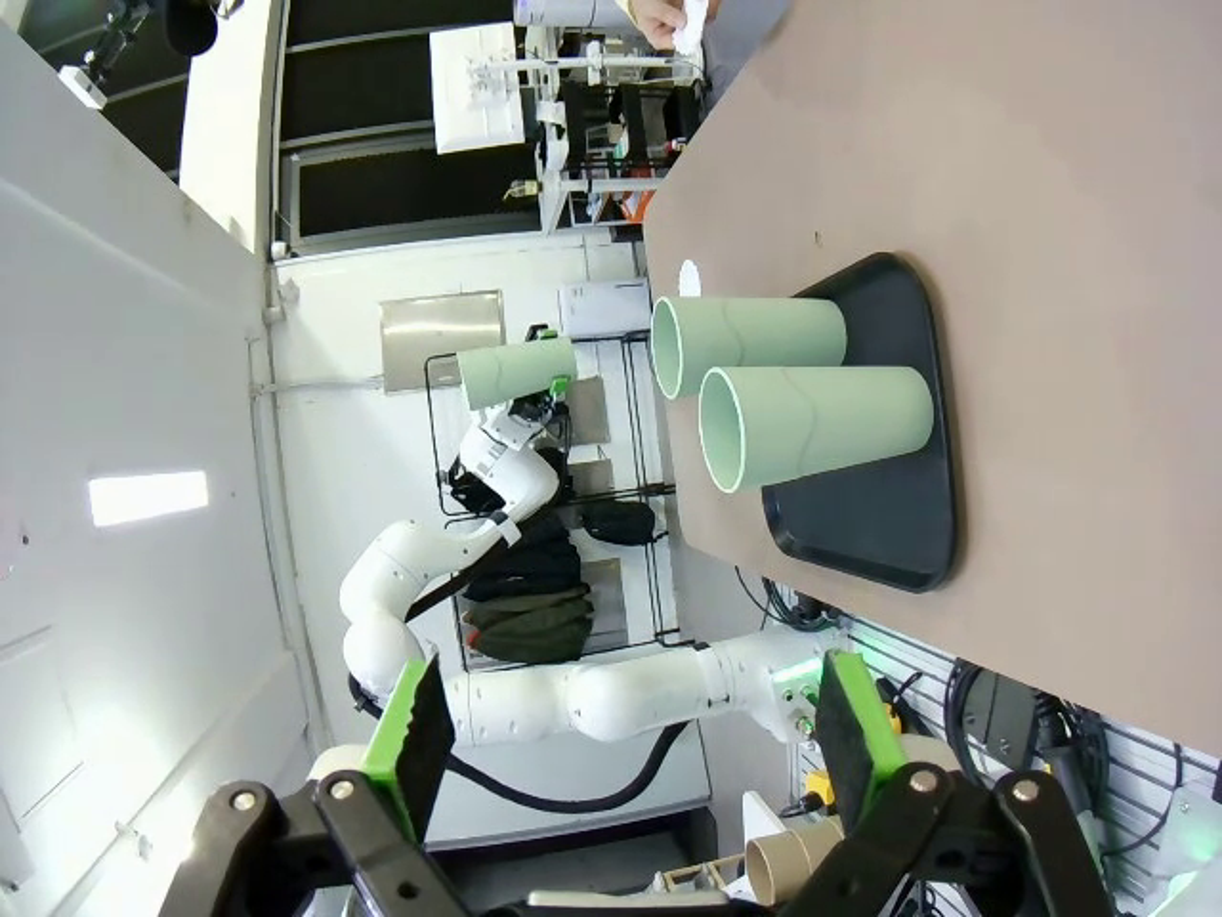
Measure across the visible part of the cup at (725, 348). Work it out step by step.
True span ≈ 17.2 cm
Opposite edges: (652, 348), (844, 348)
Span in the image = 844 − 652 = 192 px
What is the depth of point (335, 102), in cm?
381.5
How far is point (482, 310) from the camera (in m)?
4.17
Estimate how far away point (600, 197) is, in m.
3.31
